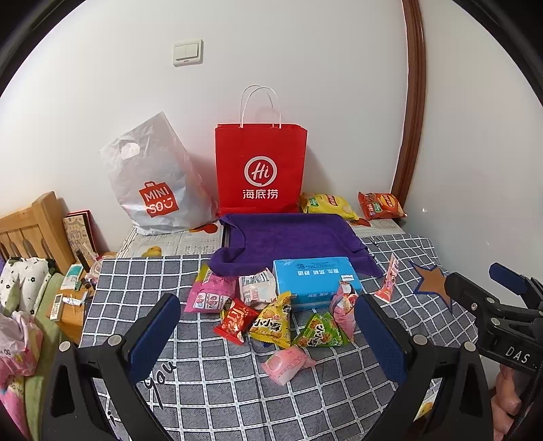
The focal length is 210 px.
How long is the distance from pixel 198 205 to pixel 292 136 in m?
0.30

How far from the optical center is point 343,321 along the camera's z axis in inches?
11.77

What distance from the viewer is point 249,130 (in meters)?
0.45

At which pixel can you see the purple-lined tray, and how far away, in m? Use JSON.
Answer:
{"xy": [288, 234], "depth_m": 0.556}

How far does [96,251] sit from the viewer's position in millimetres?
654

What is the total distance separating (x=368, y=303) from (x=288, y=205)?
505 mm

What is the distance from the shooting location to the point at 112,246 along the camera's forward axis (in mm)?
710

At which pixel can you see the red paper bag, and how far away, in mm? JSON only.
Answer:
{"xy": [260, 170], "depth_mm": 519}

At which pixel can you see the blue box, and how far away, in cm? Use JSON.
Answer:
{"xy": [314, 278], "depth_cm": 35.3}

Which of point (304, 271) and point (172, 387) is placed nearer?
point (172, 387)

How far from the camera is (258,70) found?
469 millimetres

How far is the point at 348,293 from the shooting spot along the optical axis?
29.9 centimetres

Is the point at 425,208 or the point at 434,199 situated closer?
the point at 434,199

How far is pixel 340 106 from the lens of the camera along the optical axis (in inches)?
21.99

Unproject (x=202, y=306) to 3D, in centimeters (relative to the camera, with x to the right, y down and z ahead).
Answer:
(-10.6, 11.5, 31.4)

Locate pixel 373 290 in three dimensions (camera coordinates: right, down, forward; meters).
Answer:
(0.232, 0.119, 0.403)

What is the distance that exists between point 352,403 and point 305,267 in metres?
0.25

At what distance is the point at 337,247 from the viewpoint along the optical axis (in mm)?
514

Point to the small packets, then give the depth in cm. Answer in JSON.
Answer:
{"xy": [272, 322], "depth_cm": 28.6}

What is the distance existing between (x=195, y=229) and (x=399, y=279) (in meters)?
0.56

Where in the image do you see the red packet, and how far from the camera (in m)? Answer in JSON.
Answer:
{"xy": [238, 319], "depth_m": 0.311}

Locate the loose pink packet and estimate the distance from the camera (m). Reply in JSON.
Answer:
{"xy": [287, 363], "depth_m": 0.252}
